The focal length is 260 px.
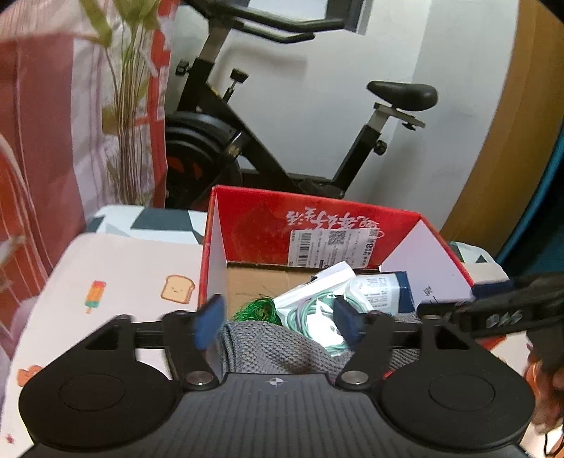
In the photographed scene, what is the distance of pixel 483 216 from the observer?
0.611 metres

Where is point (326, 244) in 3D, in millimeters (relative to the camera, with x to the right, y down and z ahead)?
(68, 9, 354)

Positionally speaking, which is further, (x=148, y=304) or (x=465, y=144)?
(x=465, y=144)

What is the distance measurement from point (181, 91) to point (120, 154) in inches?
15.70

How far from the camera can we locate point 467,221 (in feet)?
2.044

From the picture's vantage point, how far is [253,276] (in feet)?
1.166

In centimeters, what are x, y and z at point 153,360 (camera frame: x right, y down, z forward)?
(-12.8, 12.8, 23.1)

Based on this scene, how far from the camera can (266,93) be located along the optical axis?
93.0 centimetres

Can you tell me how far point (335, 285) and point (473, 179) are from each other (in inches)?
24.13

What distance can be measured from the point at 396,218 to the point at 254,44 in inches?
34.89

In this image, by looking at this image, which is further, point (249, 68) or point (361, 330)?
point (249, 68)

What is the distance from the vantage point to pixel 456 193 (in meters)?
0.664

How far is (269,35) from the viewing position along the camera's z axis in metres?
0.736

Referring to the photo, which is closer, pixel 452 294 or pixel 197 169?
pixel 452 294

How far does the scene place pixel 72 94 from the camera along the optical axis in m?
0.234

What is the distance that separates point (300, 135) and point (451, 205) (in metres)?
0.658

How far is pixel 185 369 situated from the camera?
0.207ft
